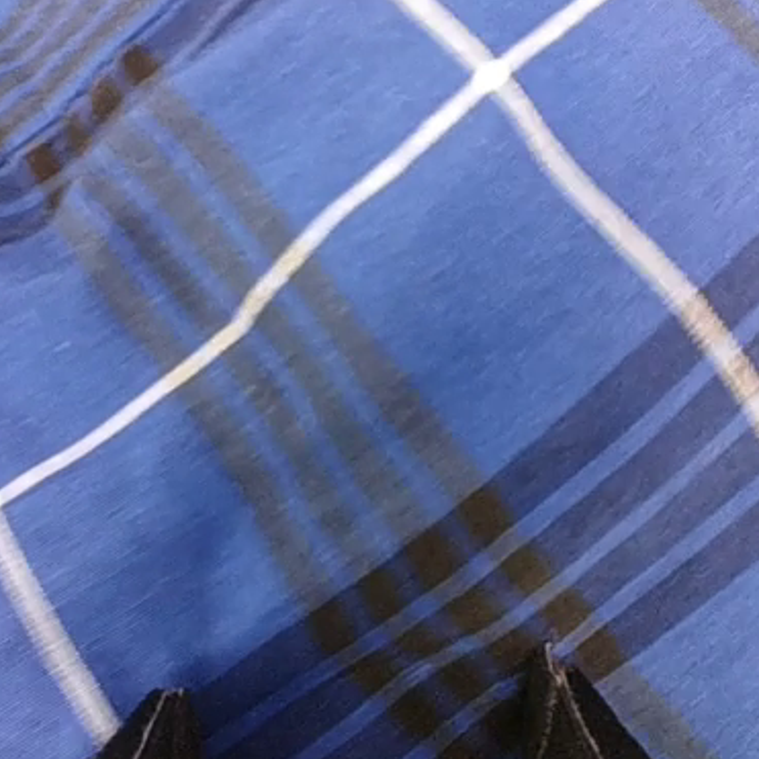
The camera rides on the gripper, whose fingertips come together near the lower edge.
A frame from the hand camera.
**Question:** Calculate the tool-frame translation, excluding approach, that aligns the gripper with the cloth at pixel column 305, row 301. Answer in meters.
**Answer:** left by 0.006 and up by 0.051

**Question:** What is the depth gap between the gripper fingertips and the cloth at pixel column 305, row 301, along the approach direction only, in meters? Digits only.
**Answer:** 0.035

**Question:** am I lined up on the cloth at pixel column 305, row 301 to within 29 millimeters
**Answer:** no

